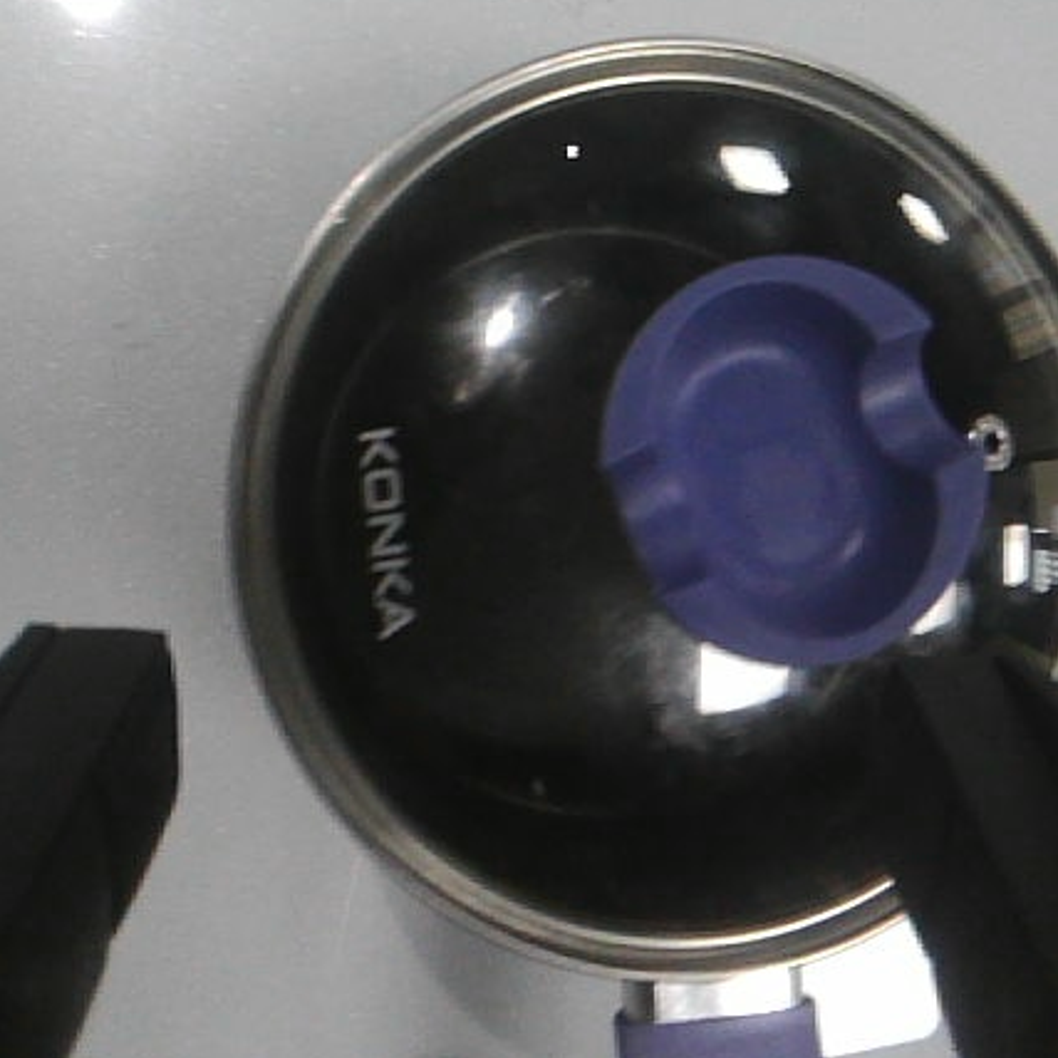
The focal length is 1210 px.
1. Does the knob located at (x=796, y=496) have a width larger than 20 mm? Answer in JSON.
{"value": true}
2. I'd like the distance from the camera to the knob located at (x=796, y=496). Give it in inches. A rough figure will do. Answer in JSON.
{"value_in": 7}
